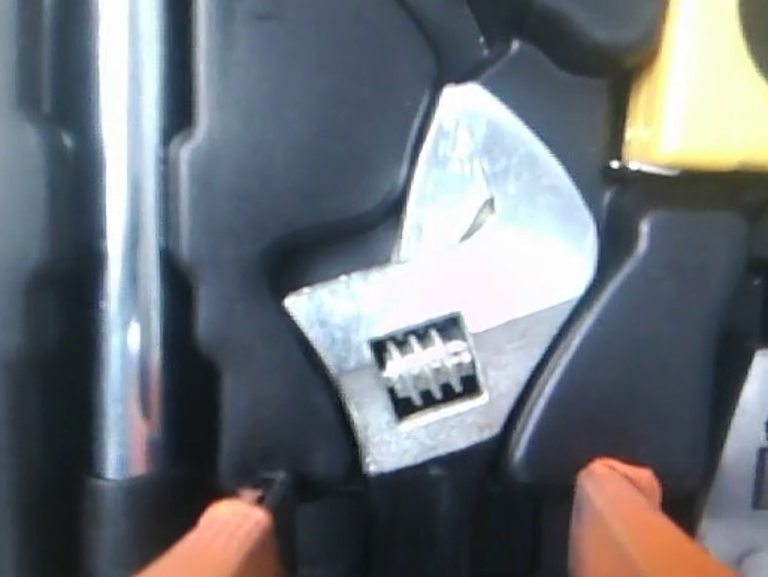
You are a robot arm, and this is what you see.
Q: Horizontal and vertical move so the jaws point at the yellow tape measure at <758, 76>?
A: 0.05 meters to the right / 0.07 meters up
Q: Horizontal and vertical move so the jaws point at the steel hammer shaft at <123, 224>?
A: 0.05 meters to the left / 0.05 meters up
